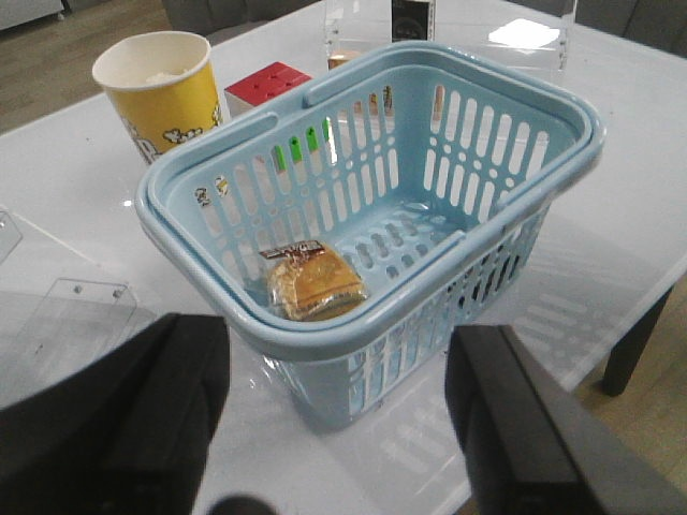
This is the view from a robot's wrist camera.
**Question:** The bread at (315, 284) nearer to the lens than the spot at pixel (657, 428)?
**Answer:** yes

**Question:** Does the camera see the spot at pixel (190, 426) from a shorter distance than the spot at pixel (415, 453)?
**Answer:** yes

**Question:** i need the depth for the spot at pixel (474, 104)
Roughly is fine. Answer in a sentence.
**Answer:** From where the picture was taken, the spot at pixel (474, 104) is about 60 centimeters away.

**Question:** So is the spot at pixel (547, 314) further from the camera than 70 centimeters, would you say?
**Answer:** no

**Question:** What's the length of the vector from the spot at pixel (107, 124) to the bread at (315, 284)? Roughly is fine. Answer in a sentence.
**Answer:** A straight line from the spot at pixel (107, 124) to the bread at (315, 284) would be 50 centimeters long.

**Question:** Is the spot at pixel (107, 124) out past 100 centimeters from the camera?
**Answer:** no

